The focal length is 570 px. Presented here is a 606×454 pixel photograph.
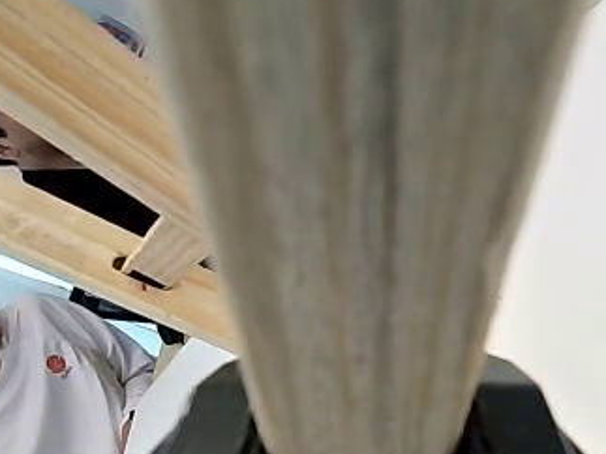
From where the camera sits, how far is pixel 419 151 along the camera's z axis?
0.152ft

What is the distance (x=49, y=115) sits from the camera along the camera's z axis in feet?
0.601

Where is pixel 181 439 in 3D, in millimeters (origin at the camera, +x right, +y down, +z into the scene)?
(-14, 24, 64)

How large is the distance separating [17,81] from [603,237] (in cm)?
20.7

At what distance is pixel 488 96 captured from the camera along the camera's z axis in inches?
1.72

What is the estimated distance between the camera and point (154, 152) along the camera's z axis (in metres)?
0.197

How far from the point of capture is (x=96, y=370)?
1142mm

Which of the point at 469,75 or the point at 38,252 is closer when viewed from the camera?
the point at 469,75

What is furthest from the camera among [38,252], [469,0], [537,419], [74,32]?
[38,252]

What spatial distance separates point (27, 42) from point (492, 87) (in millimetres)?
166

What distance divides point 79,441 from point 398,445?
3.730 feet

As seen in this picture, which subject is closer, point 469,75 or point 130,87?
point 469,75

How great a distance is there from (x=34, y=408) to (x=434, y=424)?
1145mm

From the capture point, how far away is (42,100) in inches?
7.14

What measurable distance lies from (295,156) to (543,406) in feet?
0.140

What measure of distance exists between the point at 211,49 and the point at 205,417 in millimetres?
41

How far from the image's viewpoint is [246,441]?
0.205 ft

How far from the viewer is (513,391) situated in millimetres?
66

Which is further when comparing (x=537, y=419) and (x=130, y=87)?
(x=130, y=87)

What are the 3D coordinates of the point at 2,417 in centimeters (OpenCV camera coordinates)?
(-52.5, 33.8, 102.8)

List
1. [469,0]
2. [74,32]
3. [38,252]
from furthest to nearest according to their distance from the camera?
[38,252], [74,32], [469,0]

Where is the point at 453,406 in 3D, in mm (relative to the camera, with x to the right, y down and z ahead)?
(16, 19, 58)

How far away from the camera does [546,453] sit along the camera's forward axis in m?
0.058
